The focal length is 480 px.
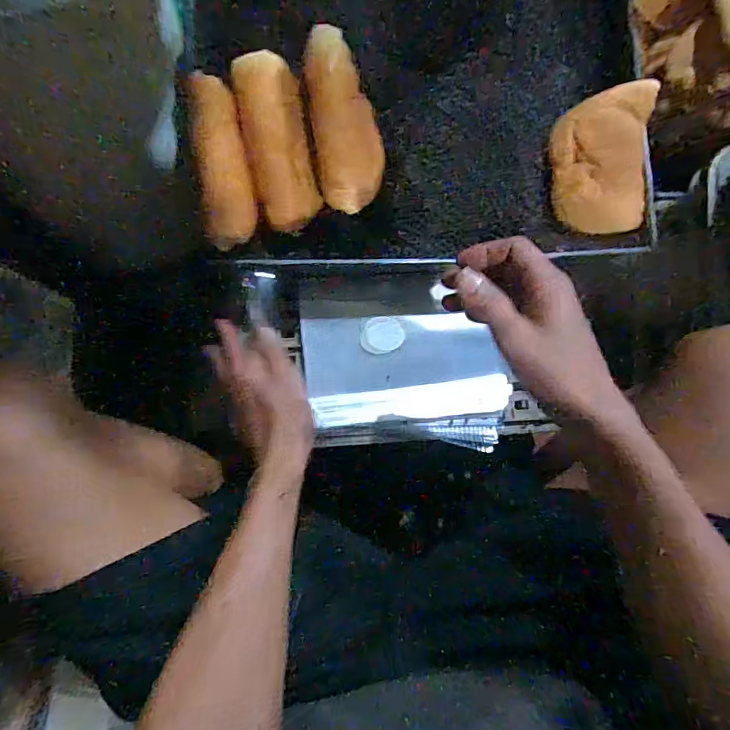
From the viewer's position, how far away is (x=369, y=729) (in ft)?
1.017

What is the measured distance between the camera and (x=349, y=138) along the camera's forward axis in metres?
0.432

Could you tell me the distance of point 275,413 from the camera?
391 millimetres

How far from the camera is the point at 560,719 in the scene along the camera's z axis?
0.294m

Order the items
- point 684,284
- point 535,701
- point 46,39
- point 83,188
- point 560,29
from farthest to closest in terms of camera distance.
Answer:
point 684,284
point 560,29
point 83,188
point 46,39
point 535,701

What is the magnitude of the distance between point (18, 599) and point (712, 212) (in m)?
0.722

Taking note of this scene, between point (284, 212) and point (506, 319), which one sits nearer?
point (506, 319)

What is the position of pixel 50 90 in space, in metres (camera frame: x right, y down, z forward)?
(-0.241, -0.211, 0.368)

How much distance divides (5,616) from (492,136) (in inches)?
22.66

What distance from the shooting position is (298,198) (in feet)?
1.516

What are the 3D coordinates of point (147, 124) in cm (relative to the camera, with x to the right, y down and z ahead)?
(-19.8, -21.9, 43.7)

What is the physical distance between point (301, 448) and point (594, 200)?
39.4 cm

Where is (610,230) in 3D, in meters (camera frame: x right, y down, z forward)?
(0.260, -0.143, 0.508)

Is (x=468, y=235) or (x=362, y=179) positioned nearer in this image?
(x=362, y=179)

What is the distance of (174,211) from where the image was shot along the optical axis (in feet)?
1.538

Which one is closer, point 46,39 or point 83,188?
point 46,39

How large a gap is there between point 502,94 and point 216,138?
0.302 meters

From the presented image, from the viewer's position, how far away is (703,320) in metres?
0.543

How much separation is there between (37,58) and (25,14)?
0.087ft

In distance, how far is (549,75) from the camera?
50.8cm

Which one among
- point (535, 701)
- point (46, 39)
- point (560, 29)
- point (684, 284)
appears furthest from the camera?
point (684, 284)

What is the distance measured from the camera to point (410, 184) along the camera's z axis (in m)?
0.515

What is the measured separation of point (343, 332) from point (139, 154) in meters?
0.251
